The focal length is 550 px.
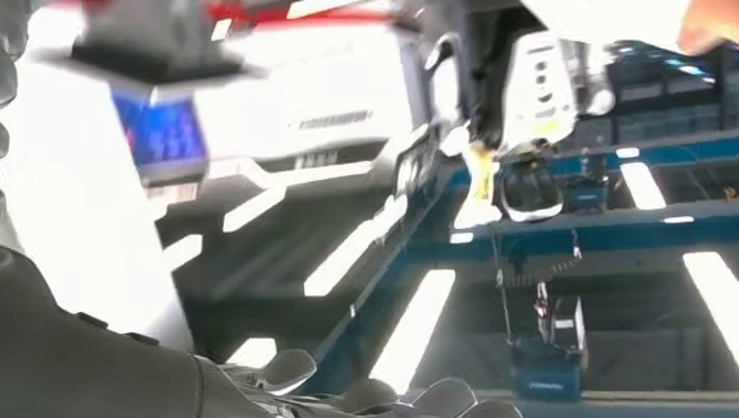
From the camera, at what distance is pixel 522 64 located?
181.5 centimetres

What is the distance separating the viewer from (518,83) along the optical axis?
1.824 m

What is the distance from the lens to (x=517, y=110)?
6.036 feet

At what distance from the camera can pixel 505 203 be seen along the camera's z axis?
2038mm
